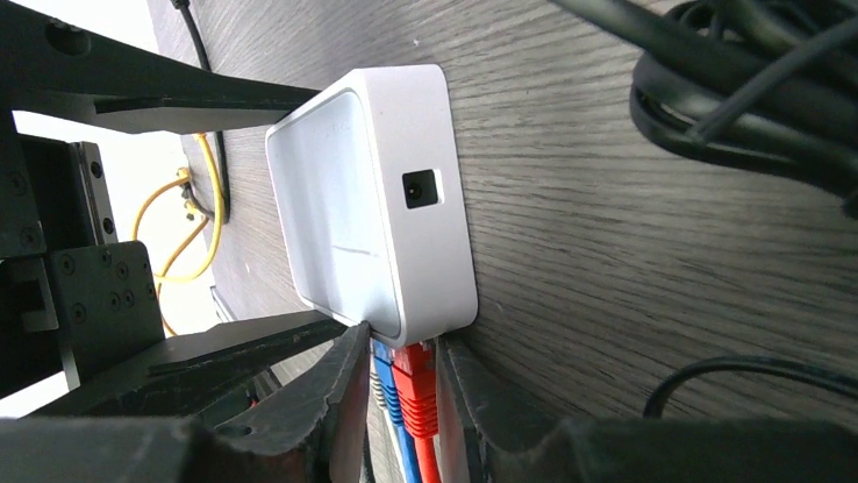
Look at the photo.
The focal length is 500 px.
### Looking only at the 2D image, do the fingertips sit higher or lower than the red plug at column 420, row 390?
higher

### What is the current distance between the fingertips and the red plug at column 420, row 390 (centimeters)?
1.6 cm

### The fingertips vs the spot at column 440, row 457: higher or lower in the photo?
higher

